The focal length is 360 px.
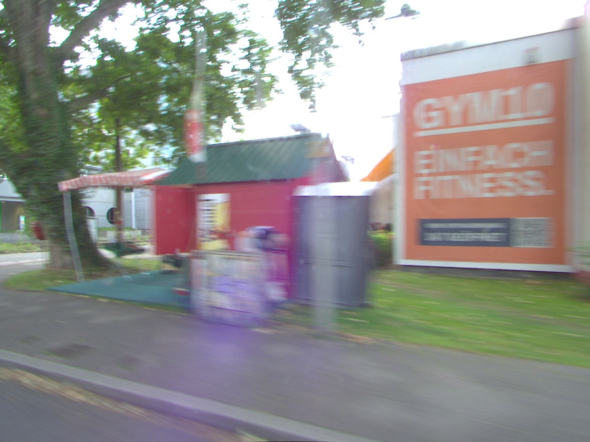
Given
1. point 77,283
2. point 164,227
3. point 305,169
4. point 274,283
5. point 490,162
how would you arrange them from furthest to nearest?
point 490,162, point 77,283, point 164,227, point 305,169, point 274,283

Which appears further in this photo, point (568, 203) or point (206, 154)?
point (568, 203)

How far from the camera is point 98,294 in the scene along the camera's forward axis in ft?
21.8

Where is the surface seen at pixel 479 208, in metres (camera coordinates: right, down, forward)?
(5.32, -0.34, 10.55)

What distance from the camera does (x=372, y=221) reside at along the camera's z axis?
21.9 feet

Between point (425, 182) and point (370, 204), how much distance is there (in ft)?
18.1

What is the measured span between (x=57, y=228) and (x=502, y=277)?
1203 cm

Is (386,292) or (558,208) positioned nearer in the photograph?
(386,292)

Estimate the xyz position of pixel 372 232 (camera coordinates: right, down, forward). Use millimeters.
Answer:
(1418, 196, 6622)

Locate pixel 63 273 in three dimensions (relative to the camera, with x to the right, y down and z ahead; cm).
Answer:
(-564, 122, 870)

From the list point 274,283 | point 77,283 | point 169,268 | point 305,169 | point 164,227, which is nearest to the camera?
point 274,283

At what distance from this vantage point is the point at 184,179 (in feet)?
23.9

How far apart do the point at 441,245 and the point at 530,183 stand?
2825 mm

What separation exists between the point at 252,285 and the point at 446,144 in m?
8.43

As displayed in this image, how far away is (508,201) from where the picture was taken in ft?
33.6

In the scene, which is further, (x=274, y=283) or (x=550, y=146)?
(x=550, y=146)

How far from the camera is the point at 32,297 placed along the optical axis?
267 inches

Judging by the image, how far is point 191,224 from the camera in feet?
23.9

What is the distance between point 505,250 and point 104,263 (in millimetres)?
10973

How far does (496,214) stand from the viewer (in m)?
10.4

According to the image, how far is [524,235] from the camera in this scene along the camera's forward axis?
33.1ft

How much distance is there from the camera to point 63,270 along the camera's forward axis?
8936 mm

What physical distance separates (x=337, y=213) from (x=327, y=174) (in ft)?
5.26
